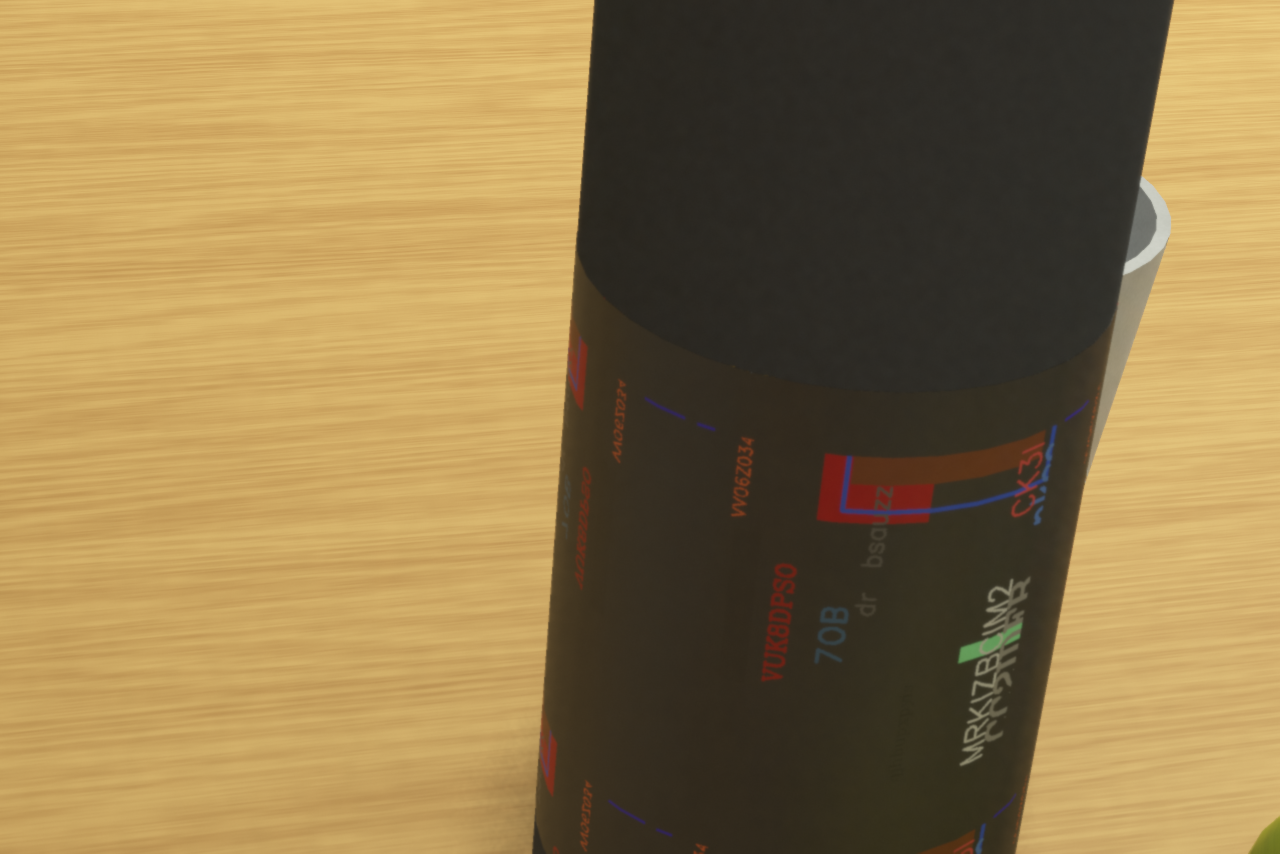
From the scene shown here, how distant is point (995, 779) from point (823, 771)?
36 millimetres

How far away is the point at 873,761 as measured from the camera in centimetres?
43.9

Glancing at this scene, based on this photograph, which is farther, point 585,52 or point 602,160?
point 585,52

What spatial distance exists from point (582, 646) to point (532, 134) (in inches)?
16.41

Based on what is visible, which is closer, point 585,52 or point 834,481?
point 834,481

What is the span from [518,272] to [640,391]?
351 mm

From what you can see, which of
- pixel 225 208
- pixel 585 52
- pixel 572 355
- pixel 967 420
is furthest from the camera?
pixel 585 52

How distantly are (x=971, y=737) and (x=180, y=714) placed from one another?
0.202m

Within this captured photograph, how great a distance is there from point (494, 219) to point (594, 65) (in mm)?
381

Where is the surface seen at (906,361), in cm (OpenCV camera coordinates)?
(3.9, -1.0, 40.1)

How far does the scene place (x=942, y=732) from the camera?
1.448 ft

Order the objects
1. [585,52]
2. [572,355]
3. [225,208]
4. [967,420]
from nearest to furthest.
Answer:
[967,420] → [572,355] → [225,208] → [585,52]

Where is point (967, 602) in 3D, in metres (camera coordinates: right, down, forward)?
(0.052, 0.028, 0.429)

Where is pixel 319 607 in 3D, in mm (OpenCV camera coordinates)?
(-73, 41, 617)

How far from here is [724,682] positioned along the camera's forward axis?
434 mm

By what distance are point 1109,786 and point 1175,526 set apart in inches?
4.44

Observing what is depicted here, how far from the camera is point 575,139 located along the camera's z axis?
33.44 inches

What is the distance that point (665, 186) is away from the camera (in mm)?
402

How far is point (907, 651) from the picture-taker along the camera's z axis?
42.9cm

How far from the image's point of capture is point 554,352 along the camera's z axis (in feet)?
2.392

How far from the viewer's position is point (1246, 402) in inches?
28.93

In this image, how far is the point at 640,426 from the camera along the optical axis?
0.423 metres
